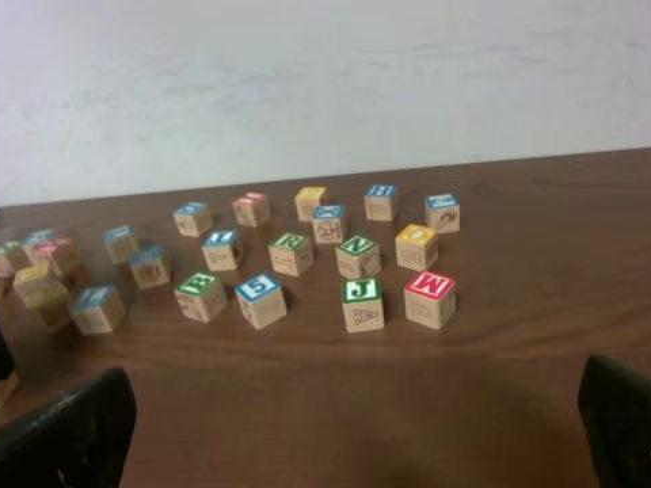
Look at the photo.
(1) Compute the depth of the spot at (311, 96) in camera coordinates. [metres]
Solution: about 0.564 m
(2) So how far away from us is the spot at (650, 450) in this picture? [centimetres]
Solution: about 7.2 cm
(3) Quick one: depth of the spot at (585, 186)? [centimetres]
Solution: about 48.5 cm
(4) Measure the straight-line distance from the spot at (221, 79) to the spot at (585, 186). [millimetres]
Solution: about 459 mm
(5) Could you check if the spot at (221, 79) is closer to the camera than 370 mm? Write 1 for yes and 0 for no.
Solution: 0
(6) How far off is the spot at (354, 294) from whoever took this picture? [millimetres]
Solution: about 339 mm
